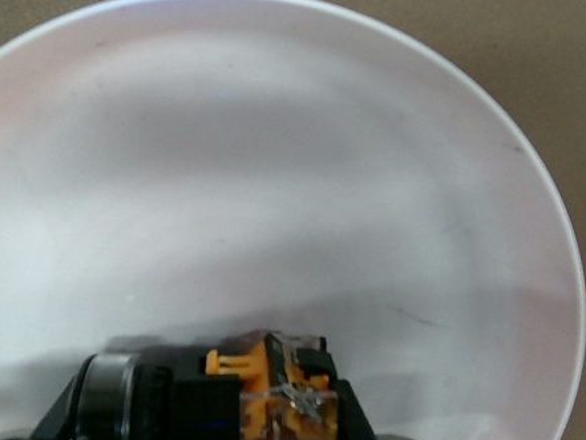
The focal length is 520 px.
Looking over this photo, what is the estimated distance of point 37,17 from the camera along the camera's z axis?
4.74 inches

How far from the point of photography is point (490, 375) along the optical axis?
0.499 feet

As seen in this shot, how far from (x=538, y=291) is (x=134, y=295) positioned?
0.11 meters

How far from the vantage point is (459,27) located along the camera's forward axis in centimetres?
13.1

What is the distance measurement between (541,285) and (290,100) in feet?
0.26

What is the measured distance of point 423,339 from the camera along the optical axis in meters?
0.15

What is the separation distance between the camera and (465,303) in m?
0.15

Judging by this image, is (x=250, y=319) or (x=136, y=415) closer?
(x=136, y=415)

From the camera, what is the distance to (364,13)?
12.8 cm

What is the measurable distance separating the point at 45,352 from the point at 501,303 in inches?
5.08

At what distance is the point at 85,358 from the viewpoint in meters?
0.14

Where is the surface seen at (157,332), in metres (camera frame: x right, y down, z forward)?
(-0.039, 0.032, 0.145)

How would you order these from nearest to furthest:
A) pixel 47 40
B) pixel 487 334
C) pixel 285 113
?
pixel 47 40, pixel 285 113, pixel 487 334

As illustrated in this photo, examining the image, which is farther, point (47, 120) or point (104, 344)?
point (104, 344)

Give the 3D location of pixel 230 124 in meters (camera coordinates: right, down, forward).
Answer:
(-0.016, -0.024, 0.129)

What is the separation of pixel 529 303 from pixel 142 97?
113mm

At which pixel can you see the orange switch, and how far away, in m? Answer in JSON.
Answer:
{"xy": [267, 426], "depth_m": 0.123}

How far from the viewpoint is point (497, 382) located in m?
0.15
